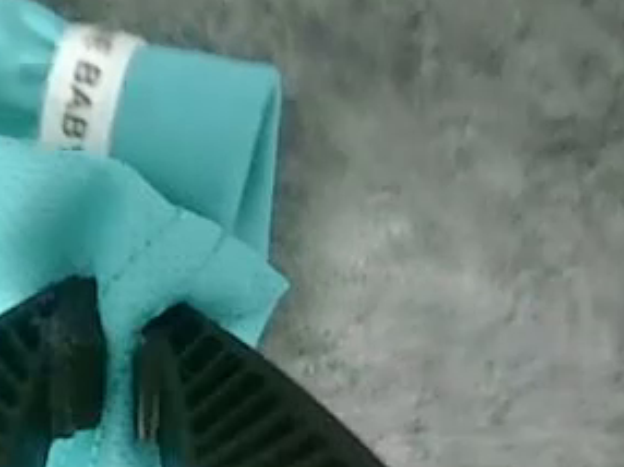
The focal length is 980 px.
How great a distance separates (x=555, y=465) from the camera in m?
0.174

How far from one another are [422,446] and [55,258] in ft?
0.248

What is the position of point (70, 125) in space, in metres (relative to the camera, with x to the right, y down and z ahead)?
(-0.032, -0.014, 0.126)

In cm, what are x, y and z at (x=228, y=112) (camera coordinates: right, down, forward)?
(-1.1, -1.6, 12.7)

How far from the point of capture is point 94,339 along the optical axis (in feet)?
0.390

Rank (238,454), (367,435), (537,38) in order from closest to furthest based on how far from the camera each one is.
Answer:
(238,454), (537,38), (367,435)

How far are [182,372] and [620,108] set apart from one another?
7.9cm

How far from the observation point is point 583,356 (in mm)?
167

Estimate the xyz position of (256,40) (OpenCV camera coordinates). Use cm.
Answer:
(-0.8, -2.8, 14.3)

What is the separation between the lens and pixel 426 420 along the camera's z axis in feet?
0.554

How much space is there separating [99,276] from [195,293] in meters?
0.013

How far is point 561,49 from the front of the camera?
14.8 centimetres

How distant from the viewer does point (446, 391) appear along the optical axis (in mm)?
167

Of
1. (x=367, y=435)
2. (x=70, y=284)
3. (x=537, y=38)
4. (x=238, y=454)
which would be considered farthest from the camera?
(x=367, y=435)

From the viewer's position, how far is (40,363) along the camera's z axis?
0.113 metres

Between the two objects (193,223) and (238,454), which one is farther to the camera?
(193,223)

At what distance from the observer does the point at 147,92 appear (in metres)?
0.127

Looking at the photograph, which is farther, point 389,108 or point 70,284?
point 389,108

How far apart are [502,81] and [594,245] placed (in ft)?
0.100

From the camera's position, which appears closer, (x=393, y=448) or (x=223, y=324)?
(x=223, y=324)

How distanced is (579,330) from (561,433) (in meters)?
0.019

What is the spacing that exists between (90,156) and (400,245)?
55 mm

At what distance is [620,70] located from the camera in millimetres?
150
